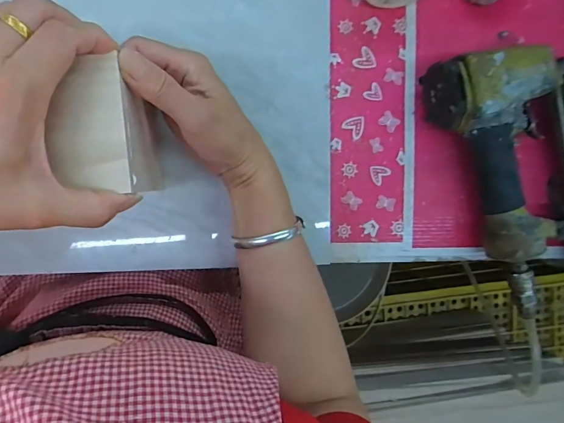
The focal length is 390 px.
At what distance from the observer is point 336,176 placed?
1.264 feet

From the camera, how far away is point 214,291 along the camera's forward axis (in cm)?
40.6

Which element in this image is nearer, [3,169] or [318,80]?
[3,169]

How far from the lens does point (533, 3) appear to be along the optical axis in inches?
15.57

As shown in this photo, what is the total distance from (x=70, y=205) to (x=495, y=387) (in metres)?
0.626

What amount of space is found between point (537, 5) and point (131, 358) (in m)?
0.484

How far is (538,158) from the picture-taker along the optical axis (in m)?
0.391

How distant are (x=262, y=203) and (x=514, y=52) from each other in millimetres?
255

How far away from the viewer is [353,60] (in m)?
0.380

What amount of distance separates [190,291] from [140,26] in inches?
10.05

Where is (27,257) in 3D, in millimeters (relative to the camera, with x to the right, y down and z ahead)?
(-233, 42, 353)

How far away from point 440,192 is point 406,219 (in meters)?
0.044

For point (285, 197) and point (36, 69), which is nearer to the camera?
point (36, 69)

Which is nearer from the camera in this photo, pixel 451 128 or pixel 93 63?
pixel 93 63

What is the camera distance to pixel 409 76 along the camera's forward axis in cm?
38.4

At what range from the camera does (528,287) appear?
0.374 m

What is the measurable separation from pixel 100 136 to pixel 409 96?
0.290 meters

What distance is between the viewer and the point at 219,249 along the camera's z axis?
37.1 centimetres

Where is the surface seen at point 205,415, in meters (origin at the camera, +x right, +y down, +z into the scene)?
(-0.038, 0.101, 0.190)

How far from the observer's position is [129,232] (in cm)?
36.6

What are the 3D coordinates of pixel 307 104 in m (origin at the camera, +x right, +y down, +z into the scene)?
(0.023, -0.100, 0.362)

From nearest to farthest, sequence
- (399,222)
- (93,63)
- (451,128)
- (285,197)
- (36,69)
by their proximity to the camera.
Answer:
(36,69)
(93,63)
(285,197)
(451,128)
(399,222)

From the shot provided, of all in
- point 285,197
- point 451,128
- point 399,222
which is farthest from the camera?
point 399,222
